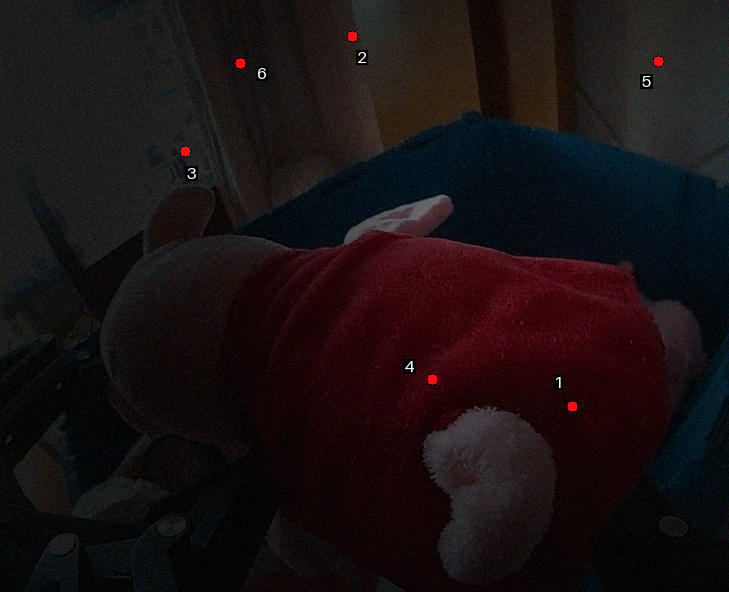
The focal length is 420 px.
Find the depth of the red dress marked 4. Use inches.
2.8

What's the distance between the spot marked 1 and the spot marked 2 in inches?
43.2

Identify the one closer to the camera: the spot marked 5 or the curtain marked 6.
spot marked 5

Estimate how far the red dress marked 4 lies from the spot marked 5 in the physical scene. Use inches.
24.9

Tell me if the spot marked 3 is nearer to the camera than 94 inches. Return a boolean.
True

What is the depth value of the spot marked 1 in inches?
2.5

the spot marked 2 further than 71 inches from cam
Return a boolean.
False

